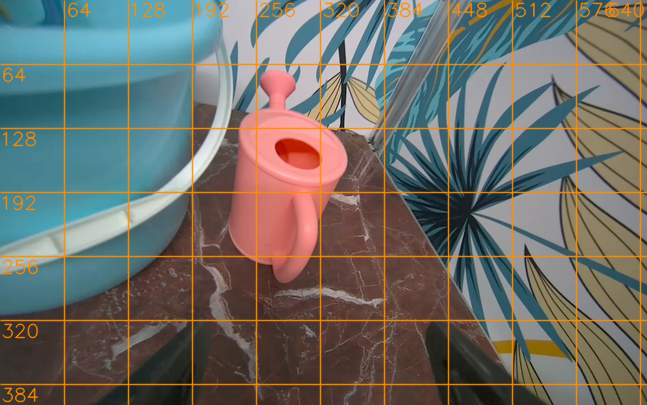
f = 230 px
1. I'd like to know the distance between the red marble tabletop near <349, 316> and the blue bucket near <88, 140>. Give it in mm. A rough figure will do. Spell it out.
Two hundred thirty-six millimetres.
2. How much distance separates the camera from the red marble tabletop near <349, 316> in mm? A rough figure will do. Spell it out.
Two hundred thirty-eight millimetres.
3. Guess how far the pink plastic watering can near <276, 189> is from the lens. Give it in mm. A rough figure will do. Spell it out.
One hundred seventy-three millimetres.
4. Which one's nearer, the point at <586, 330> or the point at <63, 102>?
The point at <63, 102>.
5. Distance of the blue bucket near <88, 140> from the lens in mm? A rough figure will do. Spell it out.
Ninety-three millimetres.
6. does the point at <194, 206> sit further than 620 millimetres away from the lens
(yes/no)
No.
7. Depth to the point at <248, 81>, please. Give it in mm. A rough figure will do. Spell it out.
Four hundred twenty-two millimetres.
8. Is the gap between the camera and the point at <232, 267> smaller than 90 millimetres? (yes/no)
No.
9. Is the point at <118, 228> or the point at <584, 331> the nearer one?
The point at <118, 228>.
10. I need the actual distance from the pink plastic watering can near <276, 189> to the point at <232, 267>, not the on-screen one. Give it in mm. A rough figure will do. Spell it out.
One hundred six millimetres.
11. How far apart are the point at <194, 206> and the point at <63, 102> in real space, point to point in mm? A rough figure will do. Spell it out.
One hundred ninety-two millimetres.
